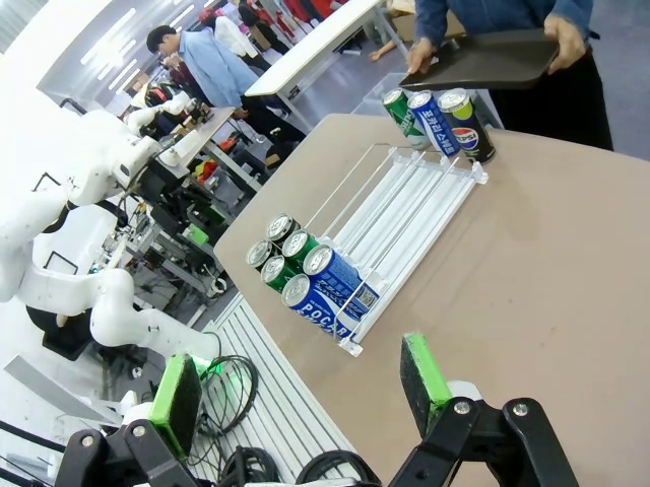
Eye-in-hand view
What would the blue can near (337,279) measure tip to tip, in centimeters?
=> roughly 13.1 cm
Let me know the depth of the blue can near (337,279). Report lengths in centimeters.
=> roughly 52.2 cm
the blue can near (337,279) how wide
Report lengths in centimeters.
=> roughly 5.5 cm
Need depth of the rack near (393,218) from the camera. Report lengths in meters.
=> roughly 0.681 m
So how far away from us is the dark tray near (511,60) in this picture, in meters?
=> roughly 0.624 m
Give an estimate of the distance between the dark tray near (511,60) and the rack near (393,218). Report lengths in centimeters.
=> roughly 42.4 cm
